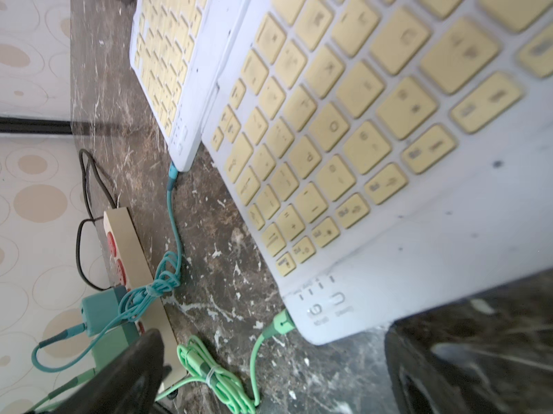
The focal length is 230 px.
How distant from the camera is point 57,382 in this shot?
542 mm

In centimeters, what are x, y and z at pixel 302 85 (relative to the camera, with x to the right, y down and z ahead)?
(1.1, -5.0, 10.2)

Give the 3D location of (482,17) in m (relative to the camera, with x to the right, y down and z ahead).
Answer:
(0.054, -0.046, 0.060)

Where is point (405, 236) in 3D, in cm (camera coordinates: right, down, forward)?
(4.6, 1.0, 8.2)

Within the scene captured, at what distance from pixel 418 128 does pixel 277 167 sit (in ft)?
0.214

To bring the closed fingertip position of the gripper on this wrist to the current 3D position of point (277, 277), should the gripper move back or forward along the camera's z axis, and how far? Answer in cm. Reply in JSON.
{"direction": "forward", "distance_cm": 4.0}

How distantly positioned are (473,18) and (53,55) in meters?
0.792

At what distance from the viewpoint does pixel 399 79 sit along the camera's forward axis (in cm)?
7.6

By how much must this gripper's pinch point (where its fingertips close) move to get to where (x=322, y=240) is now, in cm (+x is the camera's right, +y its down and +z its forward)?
(2.1, -3.6, 1.2)

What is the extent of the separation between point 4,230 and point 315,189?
2.766ft

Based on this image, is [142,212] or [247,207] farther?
[142,212]

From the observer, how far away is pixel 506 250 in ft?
0.211

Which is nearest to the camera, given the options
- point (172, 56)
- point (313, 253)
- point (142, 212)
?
point (313, 253)

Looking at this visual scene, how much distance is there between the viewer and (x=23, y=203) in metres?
0.613

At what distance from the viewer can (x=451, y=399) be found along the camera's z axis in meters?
0.061

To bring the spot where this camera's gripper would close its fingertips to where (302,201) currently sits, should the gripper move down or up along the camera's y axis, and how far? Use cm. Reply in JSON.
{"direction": "up", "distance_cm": 5.2}

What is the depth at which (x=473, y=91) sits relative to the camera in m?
0.063

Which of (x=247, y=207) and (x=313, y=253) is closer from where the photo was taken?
(x=313, y=253)

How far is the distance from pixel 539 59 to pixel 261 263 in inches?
5.41

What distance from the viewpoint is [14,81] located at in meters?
0.552

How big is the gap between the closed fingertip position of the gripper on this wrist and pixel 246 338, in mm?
97

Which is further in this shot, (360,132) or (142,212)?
(142,212)

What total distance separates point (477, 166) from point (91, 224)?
87.1cm

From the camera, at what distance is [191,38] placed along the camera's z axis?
0.514 ft

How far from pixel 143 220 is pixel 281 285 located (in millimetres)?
259

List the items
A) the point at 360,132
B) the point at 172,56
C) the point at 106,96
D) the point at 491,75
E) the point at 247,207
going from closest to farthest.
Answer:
the point at 491,75 → the point at 360,132 → the point at 247,207 → the point at 172,56 → the point at 106,96

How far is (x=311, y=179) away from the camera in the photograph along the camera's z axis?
0.108 metres
